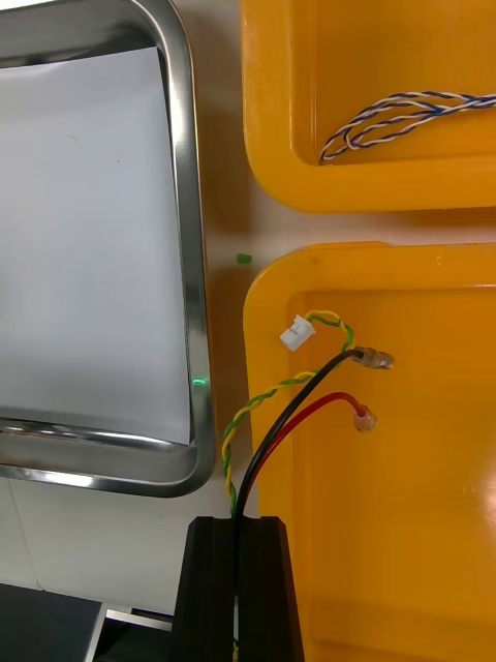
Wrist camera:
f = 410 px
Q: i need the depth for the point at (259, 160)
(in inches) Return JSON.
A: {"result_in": 5.4}
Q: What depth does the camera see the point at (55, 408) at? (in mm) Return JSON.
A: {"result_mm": 272}
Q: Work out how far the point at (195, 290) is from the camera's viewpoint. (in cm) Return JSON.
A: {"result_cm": 19.4}
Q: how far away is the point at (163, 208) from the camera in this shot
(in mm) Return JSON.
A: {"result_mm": 213}
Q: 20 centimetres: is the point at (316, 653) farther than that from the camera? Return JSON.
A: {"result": true}
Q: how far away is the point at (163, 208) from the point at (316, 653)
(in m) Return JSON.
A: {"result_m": 0.315}
